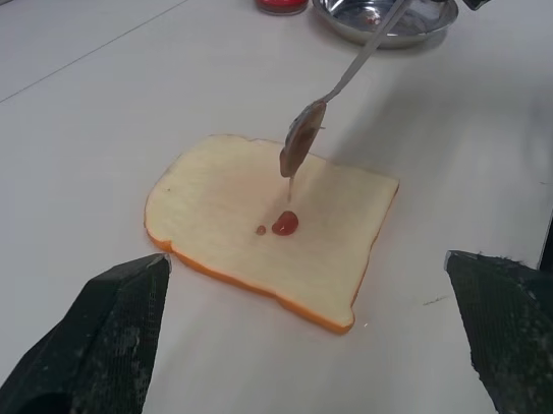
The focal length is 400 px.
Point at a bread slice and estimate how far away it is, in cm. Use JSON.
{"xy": [225, 189], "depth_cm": 24.5}
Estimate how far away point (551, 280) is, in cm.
7.4
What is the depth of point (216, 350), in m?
0.191
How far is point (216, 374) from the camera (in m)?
0.183
